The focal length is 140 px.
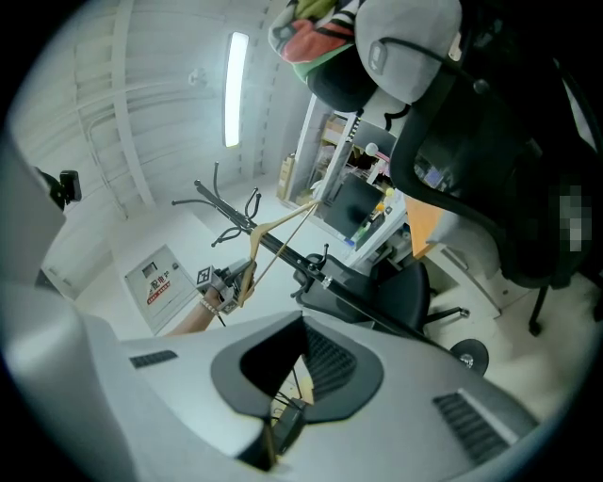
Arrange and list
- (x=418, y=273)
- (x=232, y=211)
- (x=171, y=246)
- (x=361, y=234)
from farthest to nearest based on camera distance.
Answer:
(x=361, y=234)
(x=171, y=246)
(x=418, y=273)
(x=232, y=211)

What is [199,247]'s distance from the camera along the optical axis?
107.3 centimetres

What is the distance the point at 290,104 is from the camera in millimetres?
1697

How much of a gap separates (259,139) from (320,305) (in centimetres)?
265.5

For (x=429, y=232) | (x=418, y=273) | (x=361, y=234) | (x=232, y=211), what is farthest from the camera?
(x=361, y=234)

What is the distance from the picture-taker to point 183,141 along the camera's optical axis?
1177mm

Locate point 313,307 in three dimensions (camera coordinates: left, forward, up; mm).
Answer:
(-96, 980, -512)

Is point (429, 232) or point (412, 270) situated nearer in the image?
point (429, 232)

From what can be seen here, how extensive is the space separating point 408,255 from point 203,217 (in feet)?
8.443

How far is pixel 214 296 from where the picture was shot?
1.149 feet

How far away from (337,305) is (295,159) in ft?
5.145

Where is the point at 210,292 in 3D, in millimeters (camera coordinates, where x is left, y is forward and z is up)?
(253, 351, -155)

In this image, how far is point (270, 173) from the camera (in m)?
2.643

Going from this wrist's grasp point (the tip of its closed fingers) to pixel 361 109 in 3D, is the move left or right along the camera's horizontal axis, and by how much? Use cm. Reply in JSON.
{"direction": "right", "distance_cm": 14.4}

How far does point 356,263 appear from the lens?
3.928 feet

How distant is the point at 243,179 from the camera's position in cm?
233.8

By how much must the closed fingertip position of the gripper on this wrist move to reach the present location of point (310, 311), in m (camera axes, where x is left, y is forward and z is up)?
(-0.085, 0.891, -0.500)

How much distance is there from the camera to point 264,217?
178.4 centimetres

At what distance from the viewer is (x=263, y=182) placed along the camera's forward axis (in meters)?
2.407

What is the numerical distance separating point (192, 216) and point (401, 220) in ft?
5.960

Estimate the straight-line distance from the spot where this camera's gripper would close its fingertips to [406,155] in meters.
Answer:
0.261

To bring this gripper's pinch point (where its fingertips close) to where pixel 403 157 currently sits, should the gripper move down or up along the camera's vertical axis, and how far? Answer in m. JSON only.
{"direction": "up", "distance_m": 0.181}

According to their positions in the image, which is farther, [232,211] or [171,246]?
[171,246]

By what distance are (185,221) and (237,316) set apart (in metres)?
1.054

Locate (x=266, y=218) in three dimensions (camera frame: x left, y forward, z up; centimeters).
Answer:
(43.4, 178.8, 23.9)

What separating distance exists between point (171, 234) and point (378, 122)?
1.601 m

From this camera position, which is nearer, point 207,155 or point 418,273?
point 418,273
